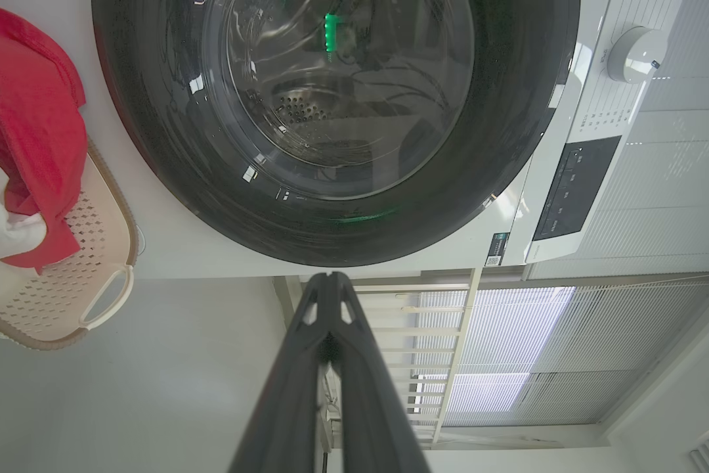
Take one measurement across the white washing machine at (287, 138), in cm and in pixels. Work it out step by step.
Physical span ≈ 71.0 cm
Edge pixels: (95, 138), (624, 138)
Apparent span = 624 − 95 = 529 px
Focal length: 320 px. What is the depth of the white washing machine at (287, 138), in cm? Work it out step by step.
Distance = focal length × physical span ÷ apparent span = 320 × 71.0 ÷ 529 = 42.9 cm
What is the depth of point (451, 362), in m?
2.048
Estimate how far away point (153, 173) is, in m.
0.404
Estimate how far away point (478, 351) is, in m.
2.085
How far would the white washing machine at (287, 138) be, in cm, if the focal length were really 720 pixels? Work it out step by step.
Distance = focal length × physical span ÷ apparent span = 720 × 71.0 ÷ 529 = 96.6 cm
